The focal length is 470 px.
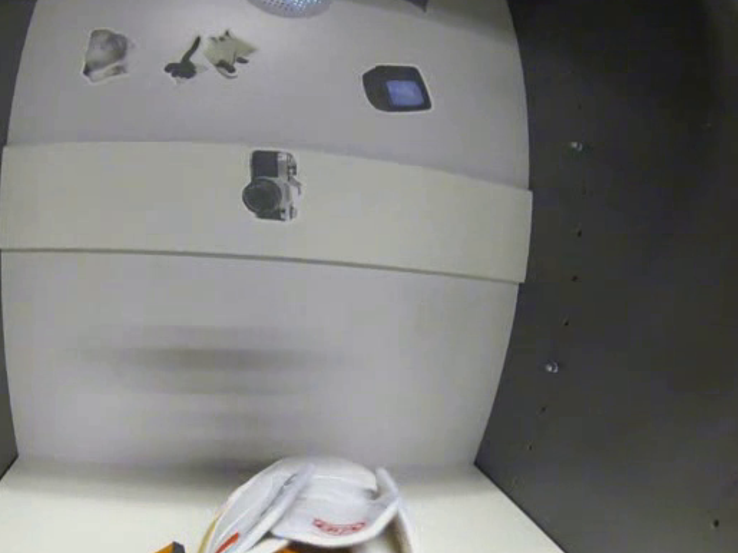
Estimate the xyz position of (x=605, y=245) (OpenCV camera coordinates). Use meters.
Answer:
(0.141, -0.026, 0.251)

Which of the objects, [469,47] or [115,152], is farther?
[469,47]

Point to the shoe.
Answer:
(303, 525)

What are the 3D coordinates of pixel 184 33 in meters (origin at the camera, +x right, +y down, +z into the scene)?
(-0.097, -0.180, 0.241)

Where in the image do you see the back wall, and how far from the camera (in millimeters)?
(258, 351), 273 millimeters

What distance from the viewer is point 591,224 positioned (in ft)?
0.86

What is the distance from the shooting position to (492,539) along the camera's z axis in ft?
0.79

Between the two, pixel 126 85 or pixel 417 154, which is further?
pixel 417 154

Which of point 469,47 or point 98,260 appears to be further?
point 469,47

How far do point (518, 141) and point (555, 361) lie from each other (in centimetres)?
17.4

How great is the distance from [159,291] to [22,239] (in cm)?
9.2

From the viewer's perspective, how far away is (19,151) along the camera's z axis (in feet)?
0.70

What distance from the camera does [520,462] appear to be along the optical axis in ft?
0.94

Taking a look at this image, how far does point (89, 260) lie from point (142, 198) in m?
0.05

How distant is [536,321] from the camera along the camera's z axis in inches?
12.03

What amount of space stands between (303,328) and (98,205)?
0.487ft

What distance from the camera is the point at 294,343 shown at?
280mm

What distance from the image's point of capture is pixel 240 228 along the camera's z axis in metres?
0.26

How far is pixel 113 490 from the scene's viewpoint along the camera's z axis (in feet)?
0.74
